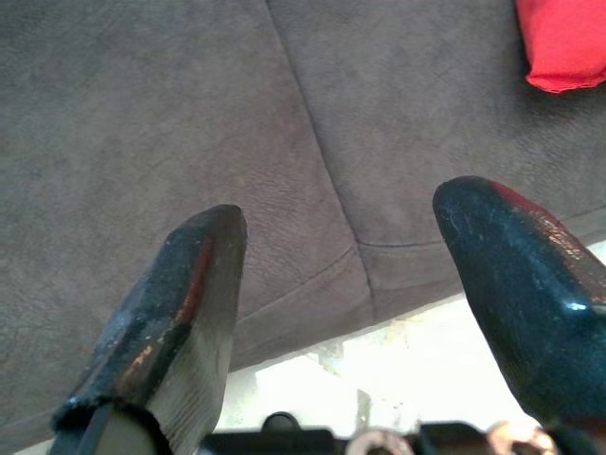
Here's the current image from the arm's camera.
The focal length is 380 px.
Find which of the spot at column 149, row 323 and the spot at column 31, row 217 lies farther from the camera.
Answer:
the spot at column 31, row 217
Please report the distance between the lens and the spot at column 234, row 307. Report lengths in inches.
Answer:
3.3 in
Is the spot at column 314, row 62 at less than 20 in from the camera?
Answer:
yep
Distance of the spot at column 269, row 128 from camera < 20 in?
Answer:
yep
